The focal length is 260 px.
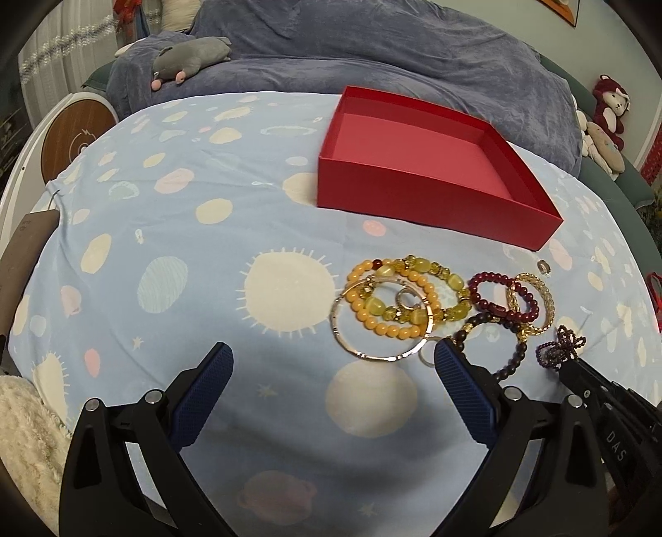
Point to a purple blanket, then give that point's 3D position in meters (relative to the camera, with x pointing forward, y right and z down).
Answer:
(372, 54), at (0.862, 0.191, -0.999)

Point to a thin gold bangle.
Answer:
(372, 351)

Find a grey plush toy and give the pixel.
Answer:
(190,57)

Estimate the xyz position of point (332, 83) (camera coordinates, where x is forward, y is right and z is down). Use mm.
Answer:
(708, 3, -636)

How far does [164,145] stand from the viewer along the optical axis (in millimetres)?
275

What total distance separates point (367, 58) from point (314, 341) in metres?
1.27

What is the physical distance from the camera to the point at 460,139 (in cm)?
34.2

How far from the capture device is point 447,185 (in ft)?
0.57

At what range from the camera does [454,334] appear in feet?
0.51

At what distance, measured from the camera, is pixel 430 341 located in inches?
5.92

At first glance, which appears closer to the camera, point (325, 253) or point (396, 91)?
point (325, 253)

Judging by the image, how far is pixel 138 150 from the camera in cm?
27.1

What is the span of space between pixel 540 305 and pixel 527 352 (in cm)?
5.6

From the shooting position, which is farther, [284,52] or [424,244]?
[284,52]

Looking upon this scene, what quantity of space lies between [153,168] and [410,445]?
37.0cm

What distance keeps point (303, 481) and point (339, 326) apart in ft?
0.31

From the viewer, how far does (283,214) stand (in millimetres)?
205

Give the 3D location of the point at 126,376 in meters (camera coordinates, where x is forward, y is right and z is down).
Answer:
(0.113, -0.131, 0.069)

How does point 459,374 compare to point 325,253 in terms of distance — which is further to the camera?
point 325,253

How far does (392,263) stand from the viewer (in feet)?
0.58

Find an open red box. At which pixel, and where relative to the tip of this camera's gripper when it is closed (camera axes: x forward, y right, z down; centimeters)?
[418,165], offset (14.2, 10.3, -15.7)
